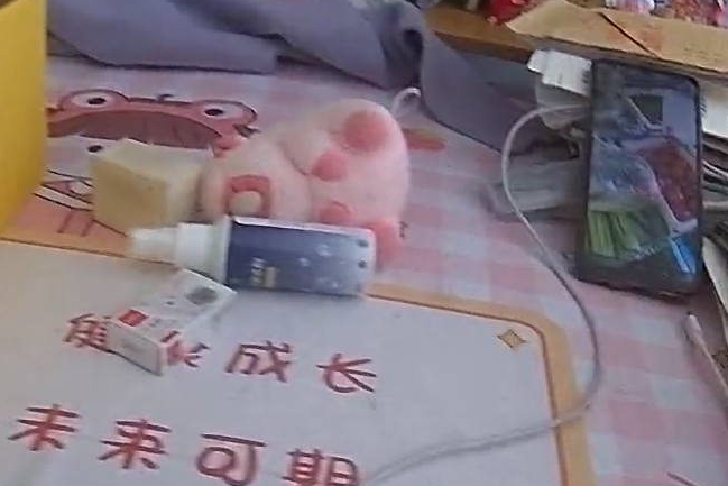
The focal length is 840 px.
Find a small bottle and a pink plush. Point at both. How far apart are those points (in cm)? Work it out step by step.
Small bottle: at (236, 248), depth ~ 38.2 cm
Pink plush: at (335, 167), depth ~ 40.2 cm
Gap across the image ~ 6.3 cm
Depth gap = 40.2 - 38.2 = 2.0 cm
Distance = sqrt(gap across the image**2 + depth gap**2) = sqrt(6.3**2 + 2.0**2) = 6.6 cm
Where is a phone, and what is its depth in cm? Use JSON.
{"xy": [641, 223], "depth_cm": 45.5}
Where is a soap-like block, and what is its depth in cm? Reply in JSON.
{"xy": [143, 183], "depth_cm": 40.3}
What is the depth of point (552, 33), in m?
0.540
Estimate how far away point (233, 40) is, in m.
0.622
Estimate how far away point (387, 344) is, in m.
0.384
